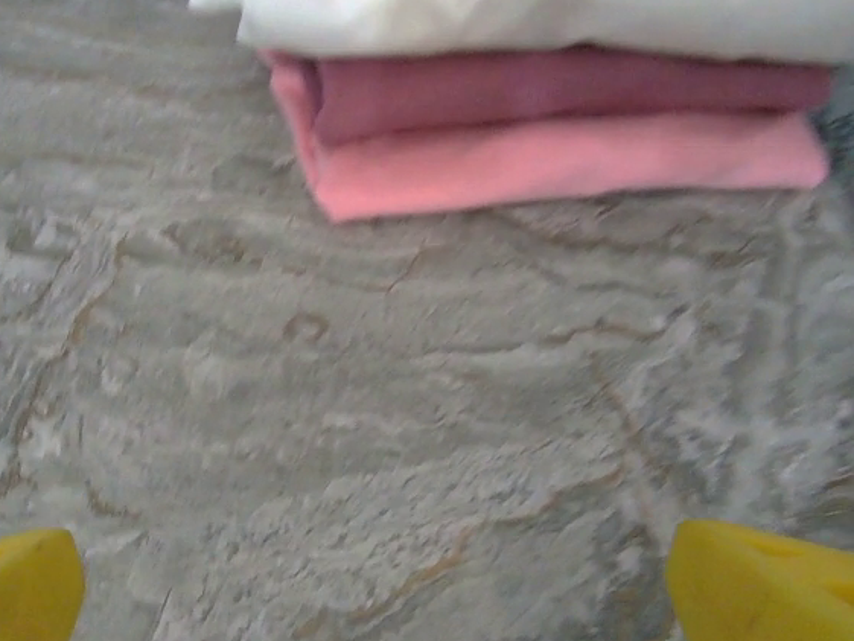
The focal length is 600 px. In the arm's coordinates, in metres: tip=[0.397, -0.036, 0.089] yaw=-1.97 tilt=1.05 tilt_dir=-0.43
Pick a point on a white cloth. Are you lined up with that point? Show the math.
White cloth: pixel (787, 12)
Spot straight below the gripper: (363, 628)
Error right in the picture ≈ 0.146 m
Error up in the picture ≈ 0.180 m
Picture right, in the arm's axes = (cos(yaw), sin(yaw)) = (cos(-1.97), sin(-1.97)) = (-0.389, -0.921)
Picture up, in the arm's axes = (-sin(yaw), cos(yaw)) = (0.921, -0.389)
Move = error right × picture right + error up × picture up = 0.146 × (-0.389, -0.921) + 0.180 × (0.921, -0.389) = (0.109, -0.204) m
New position = tip + move = (0.397, -0.036) + (0.109, -0.204) = (0.506, -0.240) m
Distance to move = √(0.109² + (-0.204)²) = 0.231 m
Lined up (within 0.02 m)? 0.231 ≥ 0.02, so no
